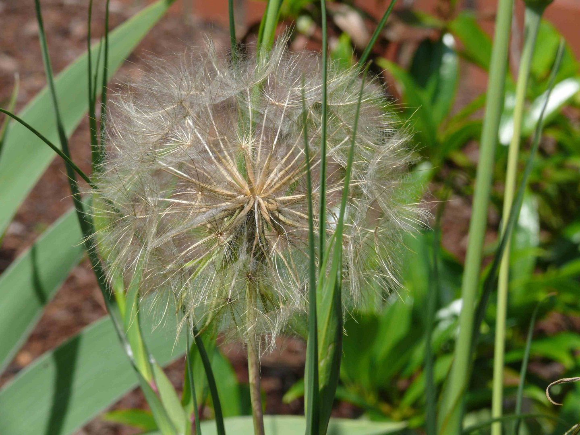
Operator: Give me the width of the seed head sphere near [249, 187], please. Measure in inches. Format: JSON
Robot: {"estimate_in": 3.6}
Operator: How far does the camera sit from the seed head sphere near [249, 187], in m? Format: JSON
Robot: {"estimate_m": 0.266}
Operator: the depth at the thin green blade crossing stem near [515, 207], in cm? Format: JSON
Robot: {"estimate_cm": 23.8}
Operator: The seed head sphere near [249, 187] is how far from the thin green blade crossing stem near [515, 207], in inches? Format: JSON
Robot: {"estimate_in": 3.3}
